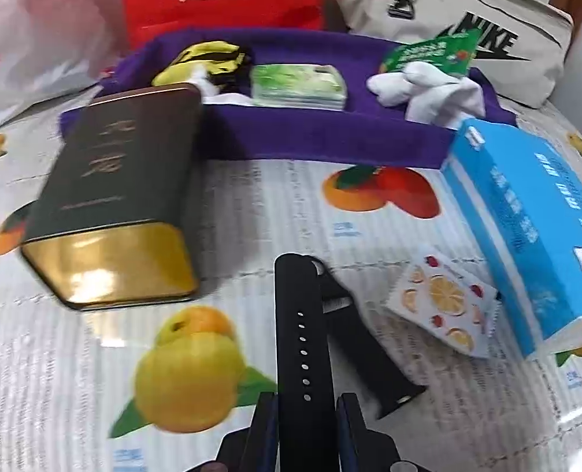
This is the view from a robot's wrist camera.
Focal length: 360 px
Question: Estimate how far from the lens the spot at pixel (8, 298) is. [cm]
Answer: It's roughly 17 cm from the lens.

Question: I want to know how far the spot at pixel (214, 17) is from the camera. [cm]
Answer: 35 cm or so.

Question: What depth does the camera see the spot at pixel (62, 444) at, in cm?
Answer: It's 12 cm away.

